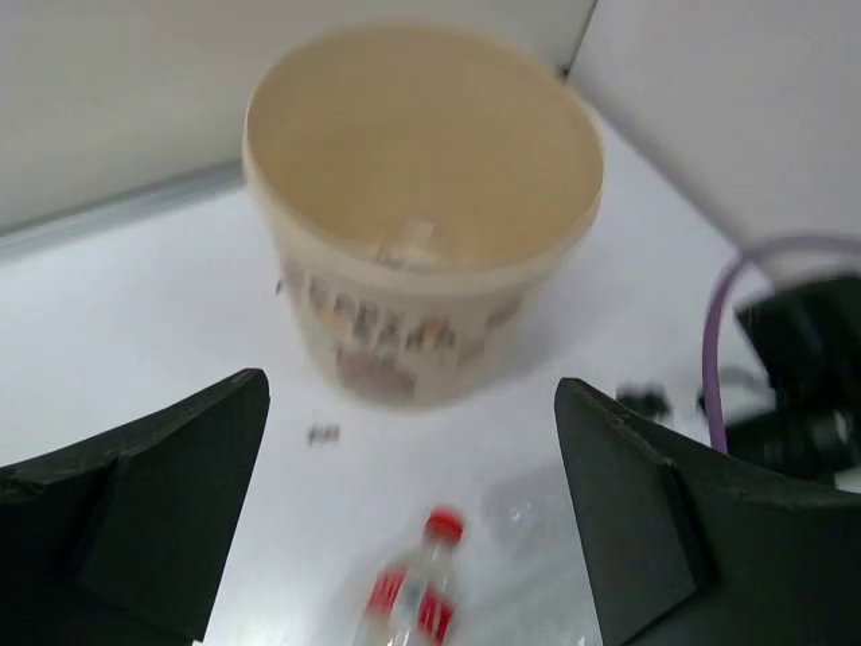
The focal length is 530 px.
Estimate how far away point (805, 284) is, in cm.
30.8
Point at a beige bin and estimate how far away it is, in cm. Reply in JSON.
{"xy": [425, 164], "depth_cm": 47.7}
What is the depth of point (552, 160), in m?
0.40
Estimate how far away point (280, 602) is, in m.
0.41
